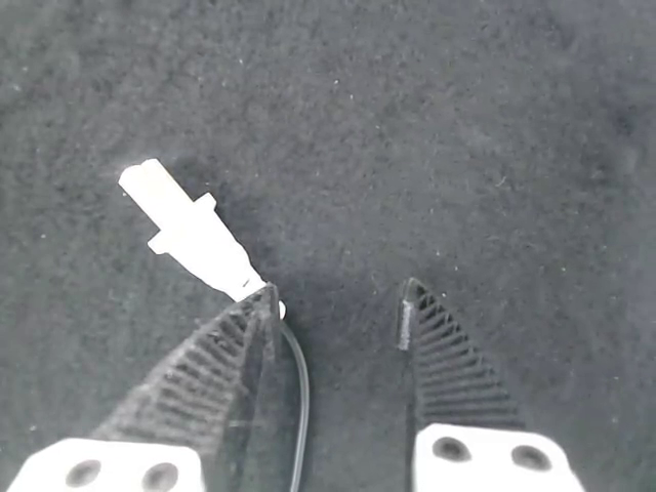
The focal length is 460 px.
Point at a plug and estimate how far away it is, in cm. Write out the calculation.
Location: (190, 236)
Edges: (144, 161), (224, 292)
Span in pixels = sqrt((224 - 144)**2 + (292 - 161)**2) = 153 px
Physical span ~ 4.1 cm
Distance from the camera = focal length * physical span / span in pixels = 460 * 4.1 / 153 = 12.3 cm
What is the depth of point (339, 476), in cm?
13.3
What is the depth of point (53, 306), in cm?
12.5
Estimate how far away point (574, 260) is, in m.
0.138
